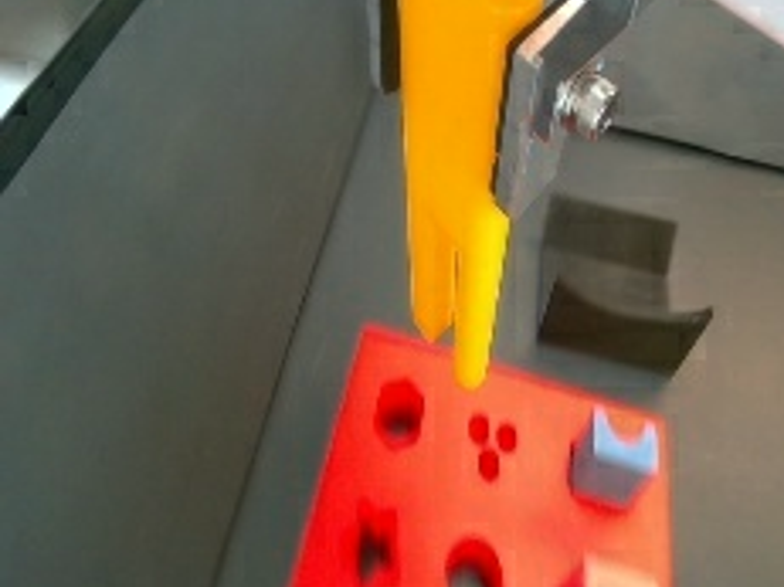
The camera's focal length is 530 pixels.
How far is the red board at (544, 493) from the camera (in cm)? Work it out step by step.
Actual span: about 23.3 cm
Endpoints: (320, 493), (666, 493)
Span in the image = 666 - 320 = 346 px
Distance = focal length * actual span / span in the image = 530 * 23.3 / 346 = 35.7 cm
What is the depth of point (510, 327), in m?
0.474
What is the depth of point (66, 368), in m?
0.314
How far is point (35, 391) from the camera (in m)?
0.300
